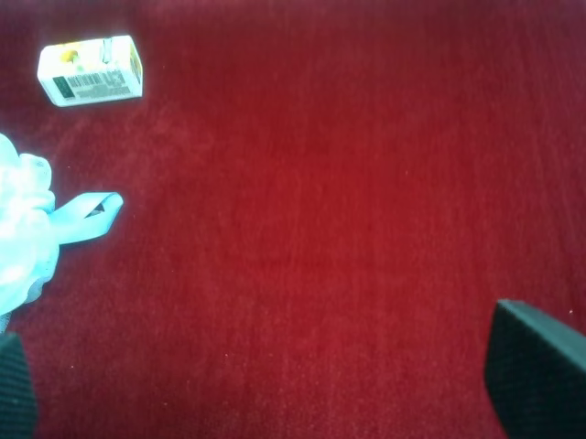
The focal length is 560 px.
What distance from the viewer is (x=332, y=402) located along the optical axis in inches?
14.15

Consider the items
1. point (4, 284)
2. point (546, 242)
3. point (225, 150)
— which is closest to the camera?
point (4, 284)

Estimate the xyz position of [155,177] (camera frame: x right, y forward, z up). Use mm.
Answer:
(-119, 468, 45)

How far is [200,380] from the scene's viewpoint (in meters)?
0.373

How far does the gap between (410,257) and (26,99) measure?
15.08 inches

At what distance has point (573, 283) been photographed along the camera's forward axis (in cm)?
39.4

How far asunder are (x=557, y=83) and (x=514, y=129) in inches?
2.76

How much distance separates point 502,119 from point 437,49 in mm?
101

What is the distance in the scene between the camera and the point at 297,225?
1.425ft

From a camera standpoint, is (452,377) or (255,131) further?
(255,131)

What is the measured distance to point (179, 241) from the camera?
0.433m

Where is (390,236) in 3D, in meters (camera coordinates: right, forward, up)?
(0.070, 0.424, -0.004)

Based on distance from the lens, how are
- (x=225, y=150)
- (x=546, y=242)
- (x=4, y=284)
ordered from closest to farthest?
(x=4, y=284) < (x=546, y=242) < (x=225, y=150)

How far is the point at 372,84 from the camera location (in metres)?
0.513

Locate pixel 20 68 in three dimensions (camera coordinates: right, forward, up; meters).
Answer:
(-0.271, 0.553, 0.160)

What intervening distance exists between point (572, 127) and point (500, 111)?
0.193 feet

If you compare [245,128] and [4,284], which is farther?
[245,128]

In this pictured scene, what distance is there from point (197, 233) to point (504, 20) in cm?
36.5

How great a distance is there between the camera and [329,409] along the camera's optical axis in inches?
14.08

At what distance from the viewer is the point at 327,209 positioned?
17.35 inches

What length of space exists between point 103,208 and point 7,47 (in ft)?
0.848

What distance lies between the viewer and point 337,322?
15.31 inches

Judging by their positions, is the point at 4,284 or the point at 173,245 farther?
the point at 173,245
